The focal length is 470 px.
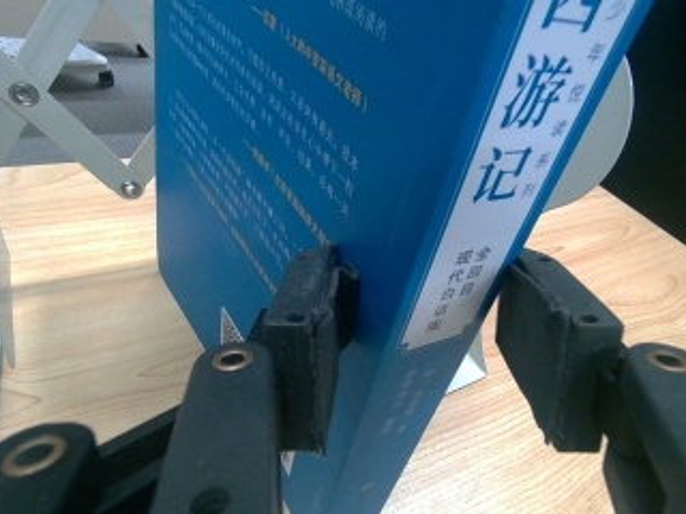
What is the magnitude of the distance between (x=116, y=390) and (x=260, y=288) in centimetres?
11.0

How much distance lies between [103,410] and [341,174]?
0.572 feet

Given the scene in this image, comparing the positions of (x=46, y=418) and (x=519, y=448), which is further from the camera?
(x=519, y=448)

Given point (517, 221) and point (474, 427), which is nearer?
point (517, 221)

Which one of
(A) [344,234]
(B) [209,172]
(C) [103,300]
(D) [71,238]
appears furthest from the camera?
(D) [71,238]

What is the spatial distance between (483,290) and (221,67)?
92mm

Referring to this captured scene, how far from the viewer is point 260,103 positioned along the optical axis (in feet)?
0.342

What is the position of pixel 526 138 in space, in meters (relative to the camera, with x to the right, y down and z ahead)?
(0.024, -0.015, 0.059)

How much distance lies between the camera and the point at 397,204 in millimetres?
69

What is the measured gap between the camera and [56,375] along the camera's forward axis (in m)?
0.209

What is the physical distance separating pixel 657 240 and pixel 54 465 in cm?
46.4

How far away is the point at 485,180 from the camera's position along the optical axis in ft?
0.200

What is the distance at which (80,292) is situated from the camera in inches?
9.66

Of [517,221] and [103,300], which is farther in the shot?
[103,300]

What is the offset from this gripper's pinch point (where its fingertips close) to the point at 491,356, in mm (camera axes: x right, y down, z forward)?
(68, 49, 147)

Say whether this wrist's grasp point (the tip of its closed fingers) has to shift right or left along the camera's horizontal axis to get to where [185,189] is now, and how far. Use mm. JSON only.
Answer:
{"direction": "left", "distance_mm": 80}

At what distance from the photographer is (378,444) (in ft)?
0.348

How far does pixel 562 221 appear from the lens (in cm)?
39.1

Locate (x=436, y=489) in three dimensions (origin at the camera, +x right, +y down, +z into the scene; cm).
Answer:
(4.0, 10.0, 19.7)

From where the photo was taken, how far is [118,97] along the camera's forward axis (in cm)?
169.2

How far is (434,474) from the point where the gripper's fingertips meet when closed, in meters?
0.128

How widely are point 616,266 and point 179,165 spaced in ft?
1.079

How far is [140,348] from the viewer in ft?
0.742

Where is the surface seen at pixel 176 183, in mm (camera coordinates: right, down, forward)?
(-70, -31, 201)

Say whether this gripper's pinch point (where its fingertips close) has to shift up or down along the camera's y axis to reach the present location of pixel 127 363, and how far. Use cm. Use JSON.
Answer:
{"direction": "down", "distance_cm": 4.1}

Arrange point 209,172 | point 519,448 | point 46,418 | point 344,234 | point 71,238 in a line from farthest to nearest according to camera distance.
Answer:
point 71,238, point 519,448, point 46,418, point 209,172, point 344,234
